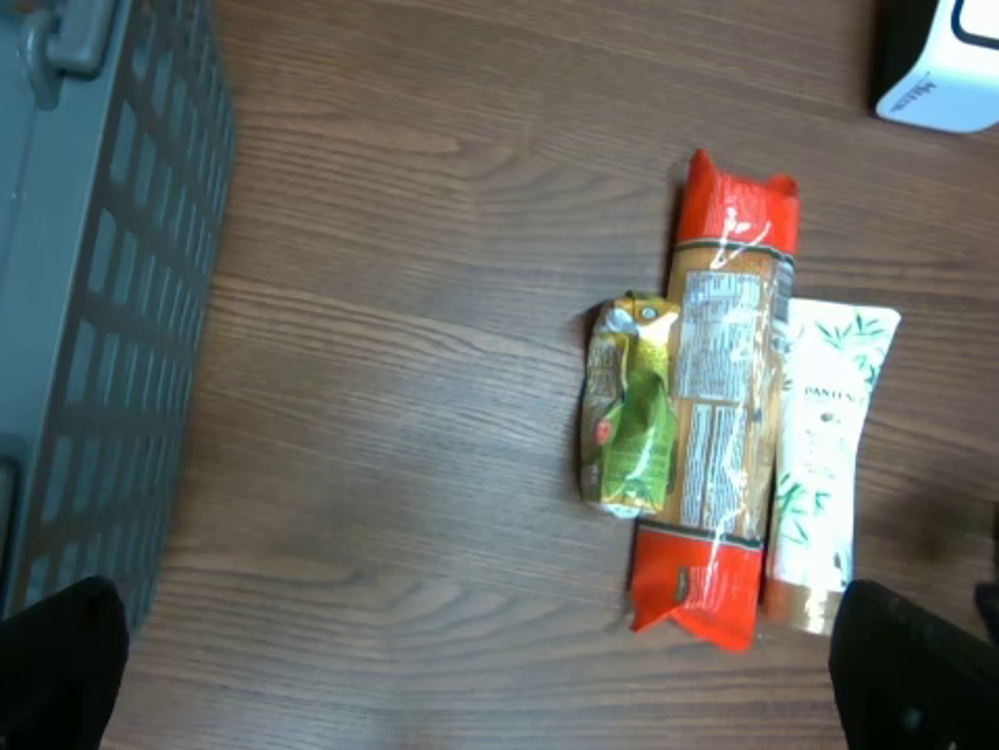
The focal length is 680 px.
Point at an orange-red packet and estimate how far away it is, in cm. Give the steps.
Position in the image: (700, 542)
Opposite edges: (689, 629), (746, 180)
Size in pixels = √((746 - 689)² + (629 - 180)²) = 453 px
Actual size ≈ 28.0 cm
Depth = focal length · actual size / size in pixels = 680 · 28.0 / 453 = 42.0 cm
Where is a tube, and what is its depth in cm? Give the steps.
Position in the image: (837, 332)
Opposite edges: (808, 630), (845, 305)
Size in pixels = √((845 - 808)² + (630 - 305)²) = 327 px
Actual size ≈ 21.0 cm
Depth = focal length · actual size / size in pixels = 680 · 21.0 / 327 = 43.7 cm
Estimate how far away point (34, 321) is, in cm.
16.9
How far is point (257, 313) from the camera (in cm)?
42.9
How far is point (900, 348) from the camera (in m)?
0.471
